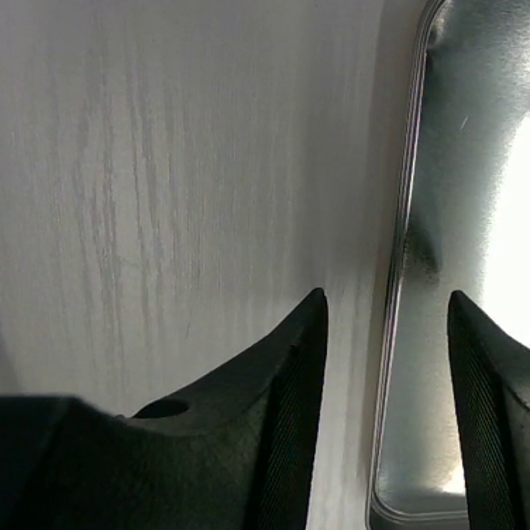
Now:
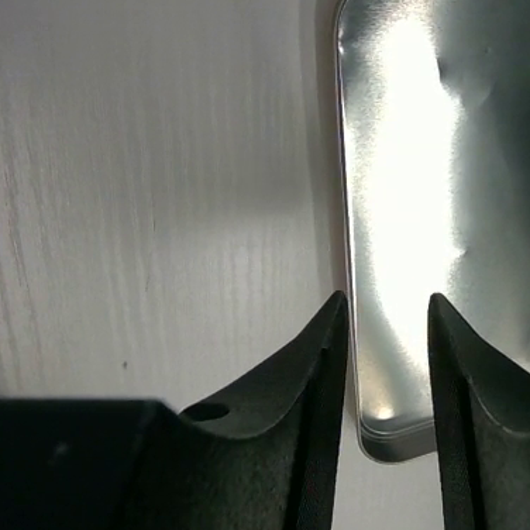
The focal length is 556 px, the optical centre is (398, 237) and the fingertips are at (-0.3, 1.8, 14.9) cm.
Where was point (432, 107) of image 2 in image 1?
[527, 147]
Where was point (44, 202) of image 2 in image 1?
[89, 236]
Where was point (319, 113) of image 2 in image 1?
[386, 141]
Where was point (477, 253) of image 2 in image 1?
out of view
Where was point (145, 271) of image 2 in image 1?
[189, 317]
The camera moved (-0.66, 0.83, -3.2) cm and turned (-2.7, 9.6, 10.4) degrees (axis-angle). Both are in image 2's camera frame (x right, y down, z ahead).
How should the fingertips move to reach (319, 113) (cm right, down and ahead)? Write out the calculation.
Match in image 1: (386, 141)
Lens distortion: small
Without the rotation = (386, 141) rotated by (2.7, -9.6, -10.4) degrees = (271, 124)
Shift in x = 271 - 319 = -48 px
Pixels from centre = 271 - 398 = -127 px
Depth = (focal length * move right - pixels from centre * move ahead) / shift = (556 * (-0.66) - (-127) * (-3.2)) / (-48) = (-366.96 - 406.4) / (-48) = -773.36 / (-48) = 16.1 cm
Right of the camera = (x - centre x) * depth / focal length = (319 - 398) * 16.1 / 556 = -2.3 cm
Down from the camera = (y - centre y) * depth / focal length = (113 - 237) * 16.1 / 556 = -3.6 cm
Offset = (right, down, depth) - fingertips = (-2.3, -3.6, 16.1) - (-0.3, 1.8, 14.9) = (-2.0, -5.4, 1.2) cm
Between the fingers? no
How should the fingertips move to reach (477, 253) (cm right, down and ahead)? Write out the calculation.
Match in image 1: out of view, so can't triangulate
Depth: about 21.2 cm
Right of the camera = (x - centre x) * depth / focal length = (477 - 398) * 21.2 / 556 = 3.0 cm
Down from the camera = (y - centre y) * depth / focal length = (253 - 237) * 21.2 / 556 = 0.6 cm
Offset = (right, down, depth) - fingertips = (3.0, 0.6, 21.2) - (-0.3, 1.8, 14.9) = (3.3, -1.2, 6.3) cm
Between the fingers? no
